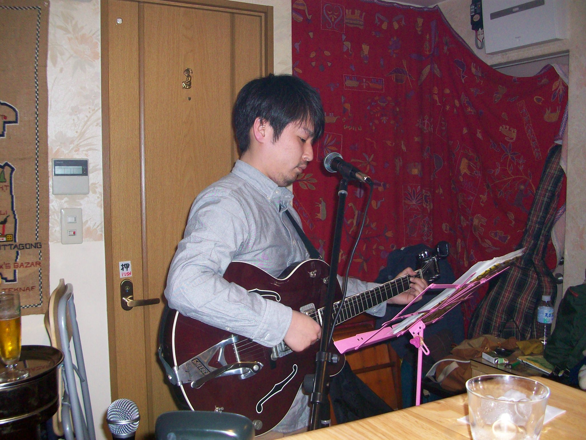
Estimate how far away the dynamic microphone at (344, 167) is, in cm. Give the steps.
Opposite edges: (329, 153), (370, 185)
Physical span across the line of sight ≈ 12.1 cm
Span in pixels = √((370 − 329)² + (185 − 153)²) = 52 px
Focal length ≈ 570 px
Distance = focal length × physical span / span in pixels = 570 × 12.1 / 52 = 132.6 cm
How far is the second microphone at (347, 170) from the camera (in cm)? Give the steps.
Opposite edges: (329, 153), (370, 184)
Physical span across the line of sight ≈ 12.2 cm
Span in pixels = √((370 − 329)² + (184 − 153)²) = 51 px
Distance = focal length × physical span / span in pixels = 570 × 12.2 / 51 = 136.4 cm
